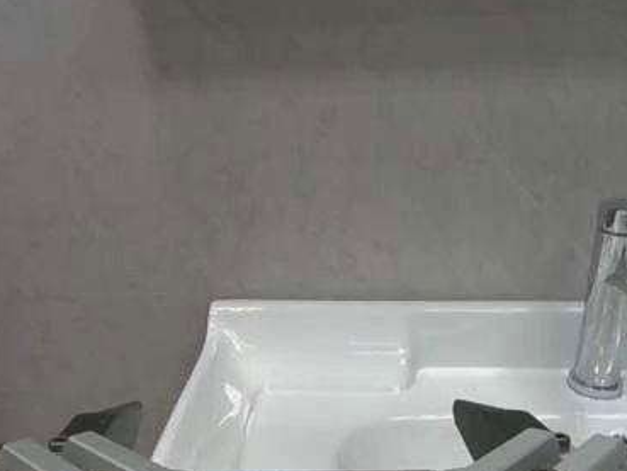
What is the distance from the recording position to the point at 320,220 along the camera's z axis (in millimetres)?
713

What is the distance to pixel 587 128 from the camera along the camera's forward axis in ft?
2.25

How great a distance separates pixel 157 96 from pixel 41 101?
0.408ft

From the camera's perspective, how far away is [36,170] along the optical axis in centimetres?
70.5

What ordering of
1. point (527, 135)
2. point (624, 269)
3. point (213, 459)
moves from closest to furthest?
point (213, 459) → point (624, 269) → point (527, 135)

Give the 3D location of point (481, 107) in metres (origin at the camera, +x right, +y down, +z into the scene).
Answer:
(0.166, -0.126, 0.684)

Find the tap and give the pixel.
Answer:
(617, 296)

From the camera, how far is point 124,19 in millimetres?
667

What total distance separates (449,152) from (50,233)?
437 mm

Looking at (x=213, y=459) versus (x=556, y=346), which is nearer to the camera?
(x=213, y=459)

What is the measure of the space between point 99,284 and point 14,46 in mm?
266

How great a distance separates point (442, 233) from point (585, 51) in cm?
22.1

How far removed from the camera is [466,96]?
68.1 centimetres

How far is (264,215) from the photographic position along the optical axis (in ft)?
2.34

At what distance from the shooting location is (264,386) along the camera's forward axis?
0.67m

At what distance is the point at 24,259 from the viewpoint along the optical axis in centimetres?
73.0

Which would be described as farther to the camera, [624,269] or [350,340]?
[350,340]

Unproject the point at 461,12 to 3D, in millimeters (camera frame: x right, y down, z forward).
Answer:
(141, -213, 663)
